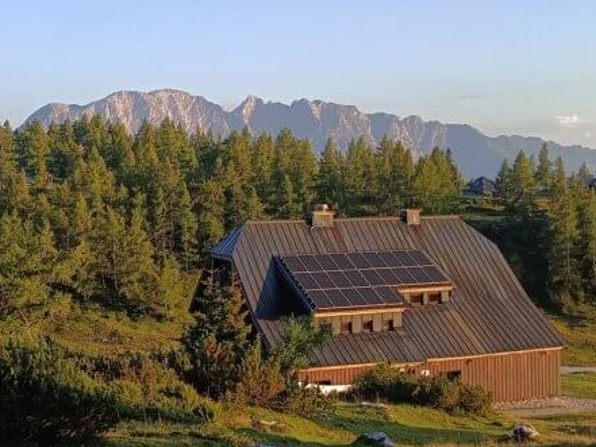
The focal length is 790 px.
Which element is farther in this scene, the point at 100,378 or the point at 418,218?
the point at 418,218

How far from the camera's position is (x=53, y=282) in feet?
212

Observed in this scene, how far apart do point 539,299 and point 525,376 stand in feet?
124

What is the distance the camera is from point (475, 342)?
142 ft

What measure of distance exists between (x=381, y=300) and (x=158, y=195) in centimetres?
4235

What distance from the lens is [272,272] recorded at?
139 feet

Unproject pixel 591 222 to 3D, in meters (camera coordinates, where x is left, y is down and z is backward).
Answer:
(-28.01, -0.27, -80.29)

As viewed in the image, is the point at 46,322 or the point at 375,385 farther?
the point at 46,322

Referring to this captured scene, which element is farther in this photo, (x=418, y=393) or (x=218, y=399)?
(x=418, y=393)

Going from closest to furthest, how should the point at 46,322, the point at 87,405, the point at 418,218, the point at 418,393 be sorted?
the point at 87,405 → the point at 418,393 → the point at 418,218 → the point at 46,322

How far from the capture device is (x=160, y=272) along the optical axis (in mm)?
68545

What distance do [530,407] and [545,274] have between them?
139 feet

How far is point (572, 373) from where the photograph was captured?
56.5 meters

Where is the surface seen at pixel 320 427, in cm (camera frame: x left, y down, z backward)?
(-57, 572, -2289)

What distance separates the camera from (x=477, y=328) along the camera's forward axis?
145 feet

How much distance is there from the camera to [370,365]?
3867 cm

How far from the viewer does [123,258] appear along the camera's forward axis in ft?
220

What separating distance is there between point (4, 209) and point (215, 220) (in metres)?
20.6

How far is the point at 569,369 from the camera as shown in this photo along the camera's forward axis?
195 feet

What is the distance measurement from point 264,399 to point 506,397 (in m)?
23.6

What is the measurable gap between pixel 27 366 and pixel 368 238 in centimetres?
3284

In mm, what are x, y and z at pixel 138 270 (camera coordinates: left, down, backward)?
(13654, 4005, -66670)

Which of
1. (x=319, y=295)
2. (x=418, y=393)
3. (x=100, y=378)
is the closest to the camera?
(x=100, y=378)
